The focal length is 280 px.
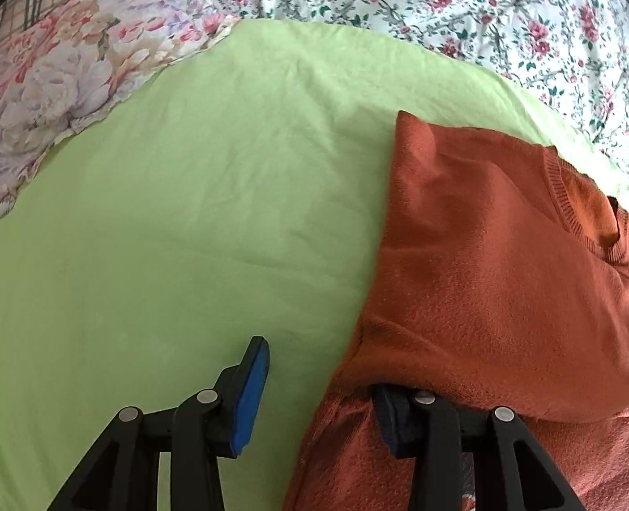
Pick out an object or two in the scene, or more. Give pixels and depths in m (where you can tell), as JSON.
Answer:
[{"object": "rust-orange knit sweater", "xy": [501, 264], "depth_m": 0.142}, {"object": "light green sheet", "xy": [187, 197], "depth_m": 0.176}, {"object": "floral bedspread", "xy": [456, 18]}, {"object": "pale flowered pillow", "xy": [53, 85]}]

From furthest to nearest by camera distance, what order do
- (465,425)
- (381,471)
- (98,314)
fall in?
1. (98,314)
2. (381,471)
3. (465,425)

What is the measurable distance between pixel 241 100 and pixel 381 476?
0.973 ft

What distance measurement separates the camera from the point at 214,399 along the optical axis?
7.2 cm

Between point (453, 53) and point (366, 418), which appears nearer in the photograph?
point (366, 418)

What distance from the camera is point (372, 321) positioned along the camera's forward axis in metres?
0.127

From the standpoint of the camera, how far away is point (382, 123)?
0.708ft

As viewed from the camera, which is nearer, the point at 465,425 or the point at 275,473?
the point at 465,425

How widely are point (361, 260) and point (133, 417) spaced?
135 mm

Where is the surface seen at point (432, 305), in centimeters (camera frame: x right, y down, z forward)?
(5.8, 2.4, 12.6)

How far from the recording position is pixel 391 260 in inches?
5.90

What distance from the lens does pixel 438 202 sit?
0.167m

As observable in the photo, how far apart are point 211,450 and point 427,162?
0.691 ft

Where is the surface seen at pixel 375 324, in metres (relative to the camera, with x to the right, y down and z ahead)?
(0.029, 0.032, 0.125)

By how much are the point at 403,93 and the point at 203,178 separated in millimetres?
211

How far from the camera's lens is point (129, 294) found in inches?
5.48

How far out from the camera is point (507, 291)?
5.33 inches

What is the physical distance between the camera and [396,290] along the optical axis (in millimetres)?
137
